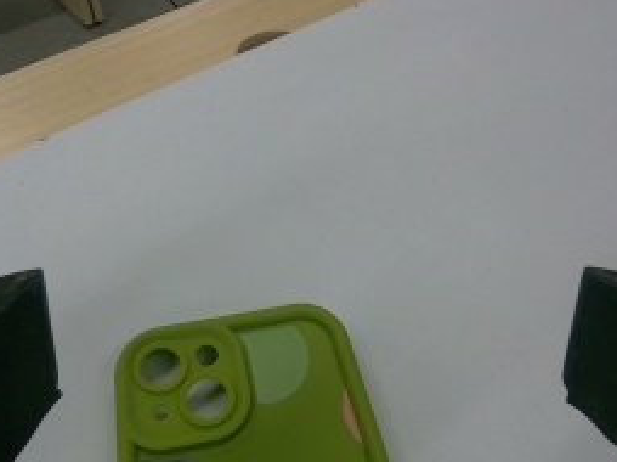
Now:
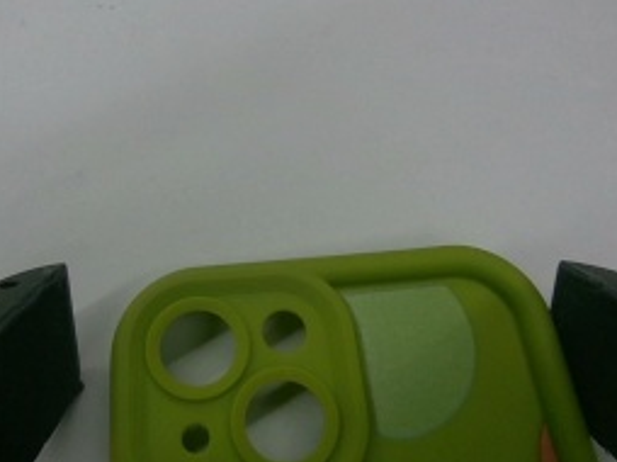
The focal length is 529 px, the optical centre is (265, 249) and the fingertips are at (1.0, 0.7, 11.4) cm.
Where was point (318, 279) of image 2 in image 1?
[223, 327]
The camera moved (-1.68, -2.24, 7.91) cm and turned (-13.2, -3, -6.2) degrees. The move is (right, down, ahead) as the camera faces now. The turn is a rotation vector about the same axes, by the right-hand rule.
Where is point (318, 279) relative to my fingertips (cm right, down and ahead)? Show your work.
Same point in image 1: (223, 327)
Lens distortion: small
Without the rotation = (223, 327) rotated by (13.2, 3, 6.2) degrees = (250, 201)
Parallax in y = 201 − 279 = -78 px
Pixels from centre = 201 − 249 = -48 px
Depth = (focal length × move down − pixels from centre × move ahead) ÷ parallax = (529 × (-2.24) − (-48) × 7.91) ÷ (-78) = (-1184.96 − (-379.68)) ÷ (-78) = -805.28 ÷ (-78) = 10.3 cm
Right of the camera = (x − centre x) × depth ÷ focal length = (318 − 265) × 10.3 ÷ 529 = 1.0 cm
Down from the camera = (y − centre y) × depth ÷ focal length = (279 − 249) × 10.3 ÷ 529 = 0.6 cm
Offset = (right, down, depth) − fingertips = (1.0, 0.6, 10.3) − (1.0, 0.7, 11.4) = (0.0, -0.1, -1.1) cm
Would closing now pinch that exact spot? yes
